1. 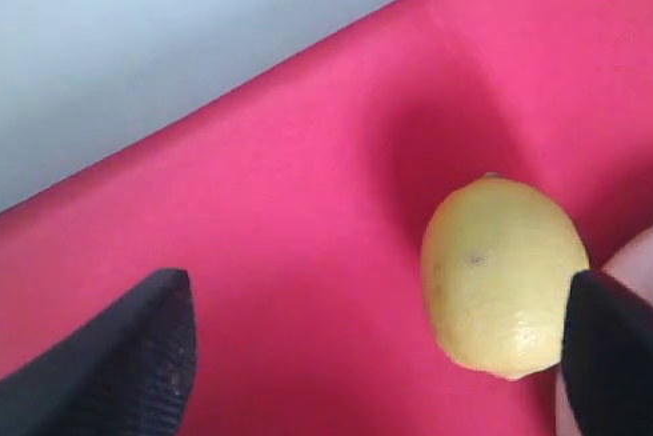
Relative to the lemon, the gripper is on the left.
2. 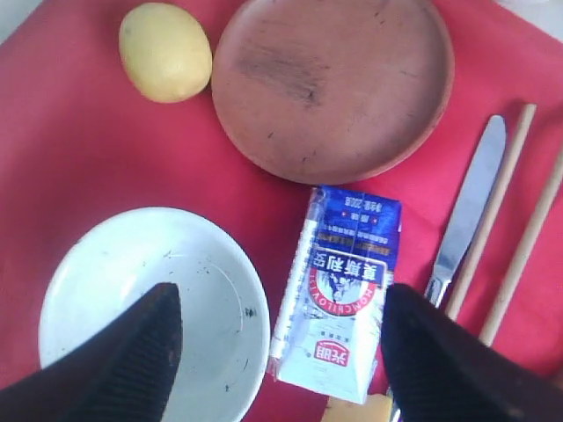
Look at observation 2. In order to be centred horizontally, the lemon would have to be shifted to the right.
